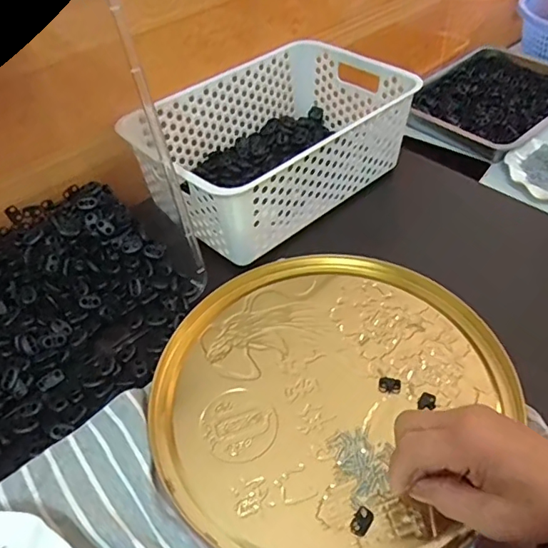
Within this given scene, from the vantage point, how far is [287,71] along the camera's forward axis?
2.332 feet

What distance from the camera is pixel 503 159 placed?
2.716 feet

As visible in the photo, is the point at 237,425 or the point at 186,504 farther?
the point at 237,425

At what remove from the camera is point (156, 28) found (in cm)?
56.9

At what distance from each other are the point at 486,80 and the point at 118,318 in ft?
2.83

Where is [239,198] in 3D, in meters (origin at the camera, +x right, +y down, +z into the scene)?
(-0.032, -0.071, 0.484)

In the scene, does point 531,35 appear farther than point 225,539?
Yes

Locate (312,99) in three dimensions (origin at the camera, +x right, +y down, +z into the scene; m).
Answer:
(0.055, -0.249, 0.740)

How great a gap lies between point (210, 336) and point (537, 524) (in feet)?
0.98

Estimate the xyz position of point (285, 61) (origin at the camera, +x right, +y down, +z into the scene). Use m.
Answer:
(0.015, -0.287, 0.701)

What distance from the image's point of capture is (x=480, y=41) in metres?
1.09

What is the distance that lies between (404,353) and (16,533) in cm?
32.9

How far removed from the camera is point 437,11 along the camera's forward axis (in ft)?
3.41

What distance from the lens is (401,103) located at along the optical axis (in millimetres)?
596

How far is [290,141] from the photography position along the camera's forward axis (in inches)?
27.12

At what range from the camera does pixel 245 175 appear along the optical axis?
646 mm

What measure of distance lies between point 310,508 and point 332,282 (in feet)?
0.73

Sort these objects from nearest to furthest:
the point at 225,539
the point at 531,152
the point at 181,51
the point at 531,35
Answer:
the point at 225,539 → the point at 181,51 → the point at 531,152 → the point at 531,35

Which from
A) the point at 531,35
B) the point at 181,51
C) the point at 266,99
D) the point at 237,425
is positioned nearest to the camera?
the point at 237,425

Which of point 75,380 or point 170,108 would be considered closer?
point 75,380

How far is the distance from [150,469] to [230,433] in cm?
6.7

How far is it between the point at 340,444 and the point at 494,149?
61.3cm

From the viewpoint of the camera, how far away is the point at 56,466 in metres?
0.41
